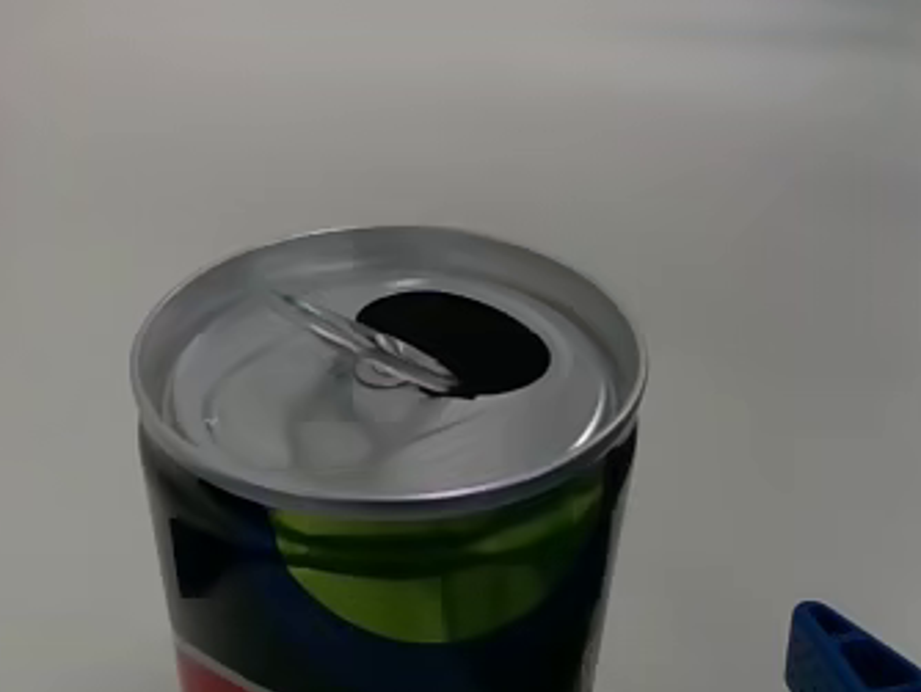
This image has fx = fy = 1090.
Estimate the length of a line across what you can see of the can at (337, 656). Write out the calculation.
Physical span: about 4.5 cm
Edge pixels: (177, 656), (596, 656)
Span in the image = 596 - 177 = 419 px
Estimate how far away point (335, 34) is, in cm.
57.0
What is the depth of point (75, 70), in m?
0.526
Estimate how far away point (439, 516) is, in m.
0.094
